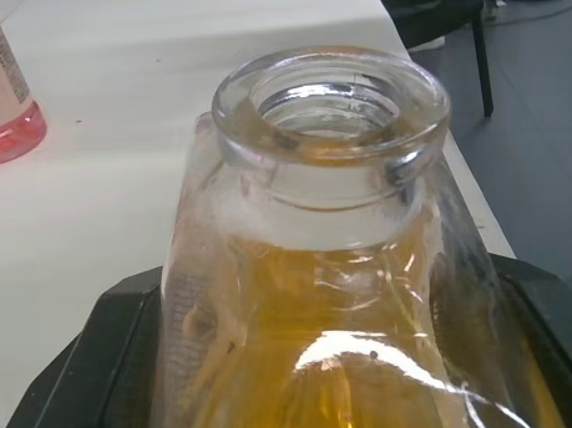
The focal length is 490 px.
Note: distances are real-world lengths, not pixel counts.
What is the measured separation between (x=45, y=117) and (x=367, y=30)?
10.91 inches

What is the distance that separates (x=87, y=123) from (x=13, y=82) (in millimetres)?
58

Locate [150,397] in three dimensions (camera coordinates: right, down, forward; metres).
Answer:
(-0.018, 0.024, 0.063)

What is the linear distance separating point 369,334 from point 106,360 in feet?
0.114

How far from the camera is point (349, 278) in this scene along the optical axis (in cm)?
7.2

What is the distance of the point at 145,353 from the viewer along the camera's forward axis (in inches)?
2.47

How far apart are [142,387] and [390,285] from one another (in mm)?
37

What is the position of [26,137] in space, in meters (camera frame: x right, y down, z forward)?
(-0.173, -0.051, 0.324)

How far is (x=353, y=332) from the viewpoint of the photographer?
0.068 metres

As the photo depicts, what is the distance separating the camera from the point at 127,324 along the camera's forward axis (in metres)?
0.063

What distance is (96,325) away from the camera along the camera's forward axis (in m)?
0.064

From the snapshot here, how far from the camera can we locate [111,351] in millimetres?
60

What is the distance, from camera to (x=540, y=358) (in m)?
0.064

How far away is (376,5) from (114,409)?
0.488 meters

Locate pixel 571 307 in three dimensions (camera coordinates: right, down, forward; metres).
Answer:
(0.038, 0.013, 0.066)

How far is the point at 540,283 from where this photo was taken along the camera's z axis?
0.230 feet

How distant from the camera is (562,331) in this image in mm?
63
